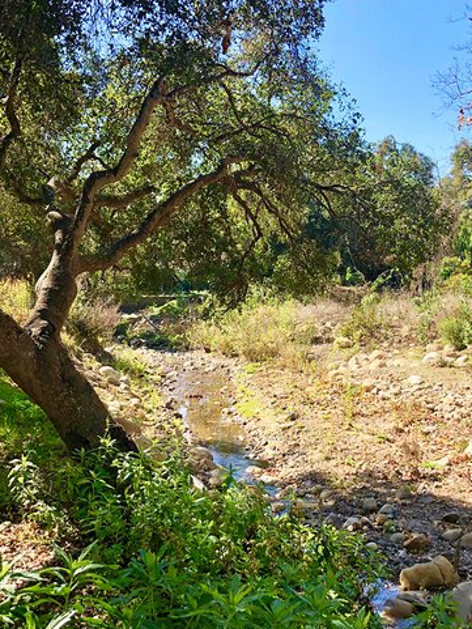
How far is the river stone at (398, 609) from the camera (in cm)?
372.1
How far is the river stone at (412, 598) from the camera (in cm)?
388.1
